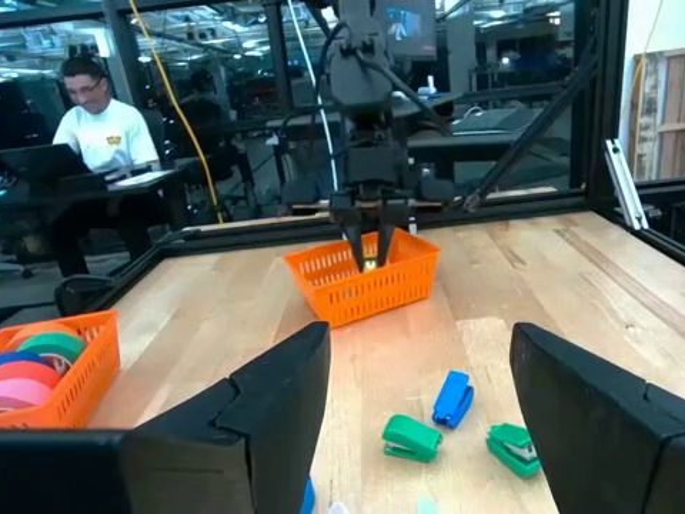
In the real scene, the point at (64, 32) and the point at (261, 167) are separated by 1662 millimetres, point to point.
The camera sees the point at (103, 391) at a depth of 438 millimetres.
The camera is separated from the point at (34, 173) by 2105 millimetres.
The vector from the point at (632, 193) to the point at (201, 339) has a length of 629 millimetres.
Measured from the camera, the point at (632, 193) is 655 millimetres away.
